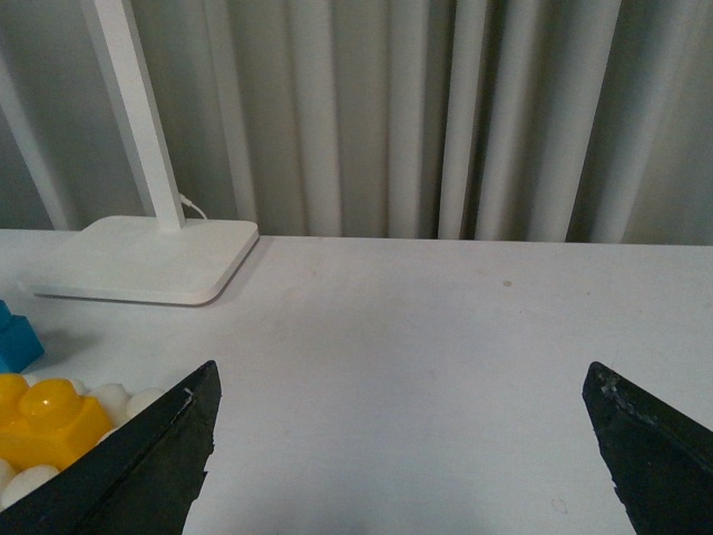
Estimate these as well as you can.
Query: Please tell me the depth of pixel <382, 224> as seen from the camera.
Result: 59.9 cm
Query: Which is the closer of the two, pixel <677, 385> or pixel <604, 64>?
Result: Pixel <677, 385>
Query: For this image, determine the depth of pixel <529, 303>.
Result: 42.1 cm
Query: Tell me the distance from the viewpoint to pixel <554, 273>.
Result: 46.7 cm
Query: How far away from the viewer does pixel <298, 20> sit?
Result: 46.7 cm
Query: Let me know the depth of pixel <572, 153>.
Result: 48.5 cm
Query: Kindly provide the distance between pixel <298, 20> and pixel <529, 303>.
Result: 37.6 cm
